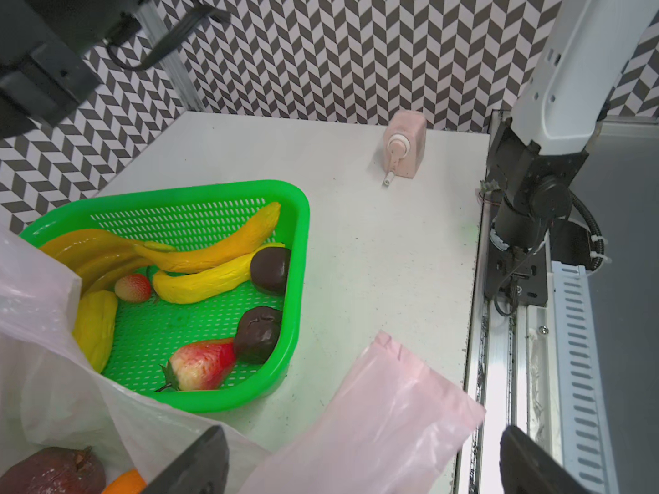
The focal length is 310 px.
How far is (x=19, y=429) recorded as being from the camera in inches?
9.94

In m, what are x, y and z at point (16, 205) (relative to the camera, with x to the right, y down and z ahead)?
(-0.513, -0.062, 0.558)

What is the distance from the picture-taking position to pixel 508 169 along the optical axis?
0.304 m

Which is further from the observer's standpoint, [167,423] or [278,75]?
[278,75]

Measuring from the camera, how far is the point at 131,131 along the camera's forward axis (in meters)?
0.704

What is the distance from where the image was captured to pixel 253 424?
31.8 centimetres

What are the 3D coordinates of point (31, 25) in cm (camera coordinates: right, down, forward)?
(-10.5, -7.3, 12.5)

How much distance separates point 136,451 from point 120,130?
0.658m

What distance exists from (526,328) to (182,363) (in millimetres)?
369

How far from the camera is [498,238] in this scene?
384 mm

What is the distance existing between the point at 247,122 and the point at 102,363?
19.57 inches

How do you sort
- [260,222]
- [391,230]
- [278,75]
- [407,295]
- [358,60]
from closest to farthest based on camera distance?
[407,295]
[260,222]
[391,230]
[358,60]
[278,75]

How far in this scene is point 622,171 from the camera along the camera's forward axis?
0.436 meters

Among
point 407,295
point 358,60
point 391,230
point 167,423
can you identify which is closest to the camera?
point 167,423

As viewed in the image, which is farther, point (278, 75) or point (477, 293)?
point (278, 75)

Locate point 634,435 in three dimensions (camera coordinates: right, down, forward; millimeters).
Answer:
(281, 161, 248)

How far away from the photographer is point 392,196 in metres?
0.488

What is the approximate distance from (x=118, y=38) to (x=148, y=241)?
0.294 meters

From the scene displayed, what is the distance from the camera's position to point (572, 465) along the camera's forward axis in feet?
0.803

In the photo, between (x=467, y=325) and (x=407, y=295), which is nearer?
(x=467, y=325)

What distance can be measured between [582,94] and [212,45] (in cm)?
70.5

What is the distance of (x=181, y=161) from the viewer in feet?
2.121

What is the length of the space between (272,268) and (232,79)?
554 millimetres
